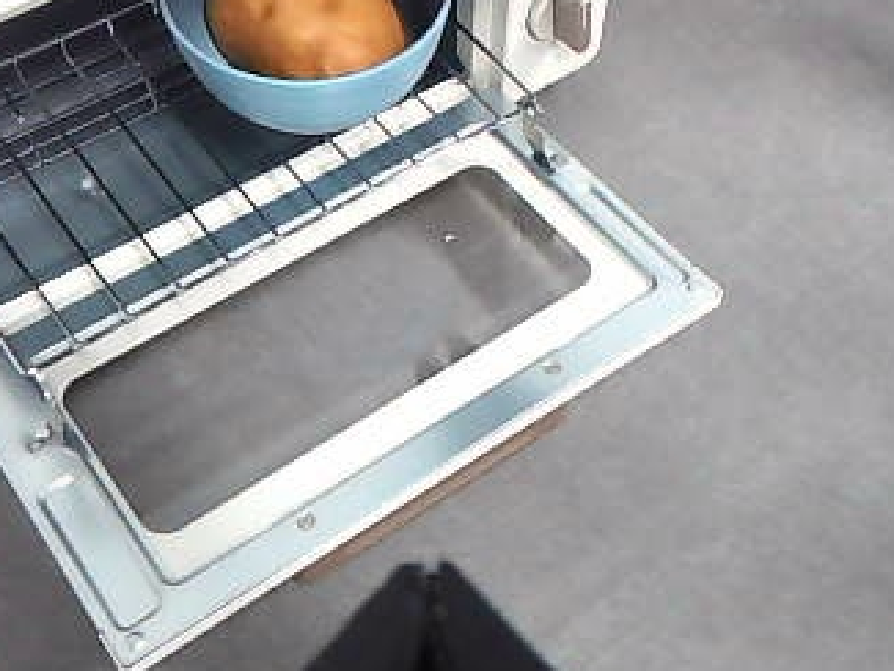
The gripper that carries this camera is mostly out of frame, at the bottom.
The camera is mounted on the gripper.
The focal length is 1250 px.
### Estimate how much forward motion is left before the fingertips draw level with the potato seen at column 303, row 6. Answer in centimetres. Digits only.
42.8

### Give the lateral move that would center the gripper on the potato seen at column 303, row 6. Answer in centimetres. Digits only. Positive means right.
-5.1

